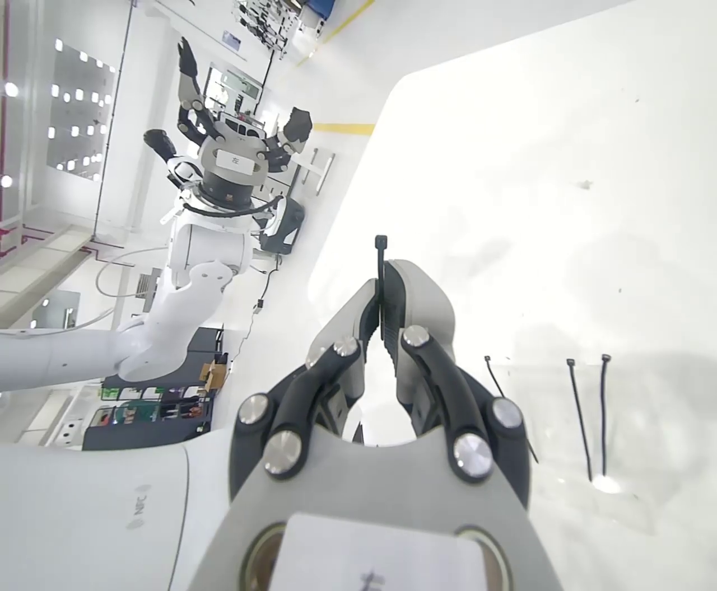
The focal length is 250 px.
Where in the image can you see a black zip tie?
[380,252]

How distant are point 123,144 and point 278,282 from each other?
5.37m

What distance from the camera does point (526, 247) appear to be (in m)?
0.27

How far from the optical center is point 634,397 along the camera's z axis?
18.2 cm

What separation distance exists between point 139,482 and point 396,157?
1.976 ft

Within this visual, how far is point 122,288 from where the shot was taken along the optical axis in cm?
520.2

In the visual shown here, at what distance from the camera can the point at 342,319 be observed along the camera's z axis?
0.10m

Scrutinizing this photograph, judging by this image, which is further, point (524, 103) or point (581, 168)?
point (524, 103)

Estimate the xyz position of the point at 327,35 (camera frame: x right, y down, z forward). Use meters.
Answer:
(-0.760, -3.522, 3.647)

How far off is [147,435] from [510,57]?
5.30 meters

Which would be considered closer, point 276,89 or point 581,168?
point 581,168

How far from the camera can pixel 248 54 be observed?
5.11 m

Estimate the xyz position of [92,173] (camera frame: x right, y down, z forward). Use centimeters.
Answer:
(-593.0, -212.8, 512.8)

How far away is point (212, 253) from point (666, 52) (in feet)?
1.70

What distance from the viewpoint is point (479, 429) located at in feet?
0.20

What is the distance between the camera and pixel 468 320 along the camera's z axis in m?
0.30

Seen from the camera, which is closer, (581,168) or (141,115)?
(581,168)

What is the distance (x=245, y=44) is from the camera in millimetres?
5024
